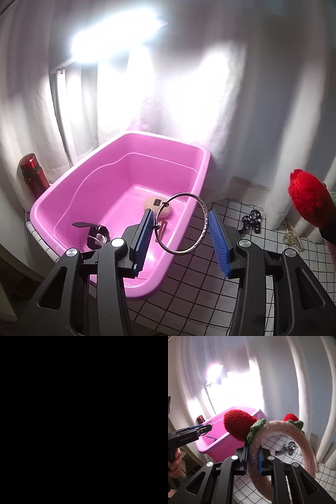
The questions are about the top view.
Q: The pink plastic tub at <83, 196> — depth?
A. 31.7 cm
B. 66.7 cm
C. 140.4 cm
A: A
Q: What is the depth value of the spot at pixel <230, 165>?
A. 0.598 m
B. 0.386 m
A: B
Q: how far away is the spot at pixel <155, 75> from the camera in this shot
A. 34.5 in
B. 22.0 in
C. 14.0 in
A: C
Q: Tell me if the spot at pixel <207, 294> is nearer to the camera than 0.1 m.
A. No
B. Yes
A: A
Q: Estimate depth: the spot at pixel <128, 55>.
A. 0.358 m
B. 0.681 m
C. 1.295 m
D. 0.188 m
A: A
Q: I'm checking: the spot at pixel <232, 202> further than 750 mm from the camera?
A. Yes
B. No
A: B
